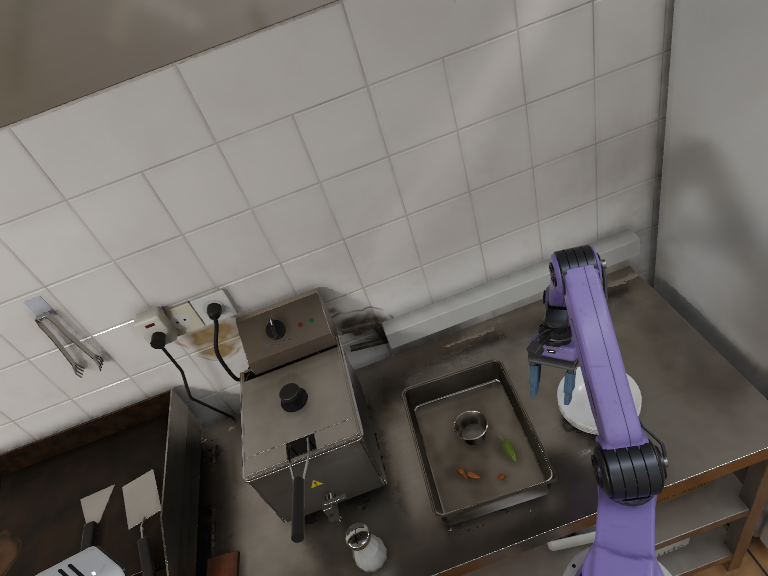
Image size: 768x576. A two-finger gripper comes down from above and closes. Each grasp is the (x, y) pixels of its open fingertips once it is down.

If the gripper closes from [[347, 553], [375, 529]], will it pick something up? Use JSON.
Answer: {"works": true}

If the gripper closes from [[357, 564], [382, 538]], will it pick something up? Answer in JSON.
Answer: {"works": false, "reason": "slips"}

